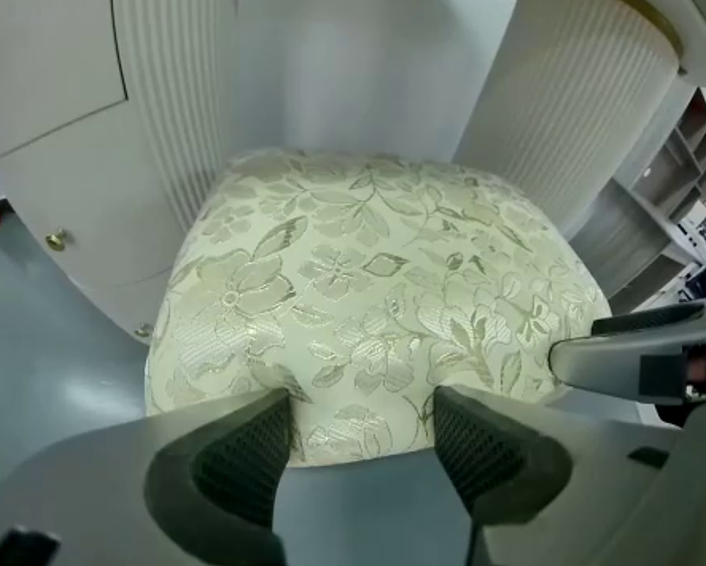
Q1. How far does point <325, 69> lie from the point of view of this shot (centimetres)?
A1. ~46.3 cm

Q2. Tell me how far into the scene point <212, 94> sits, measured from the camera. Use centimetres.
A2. ~21.4 cm

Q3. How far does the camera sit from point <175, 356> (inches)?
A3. ~3.5 in

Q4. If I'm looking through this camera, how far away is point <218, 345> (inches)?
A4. ~3.6 in

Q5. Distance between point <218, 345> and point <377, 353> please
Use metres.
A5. ~0.065 m

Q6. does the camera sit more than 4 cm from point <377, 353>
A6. Yes

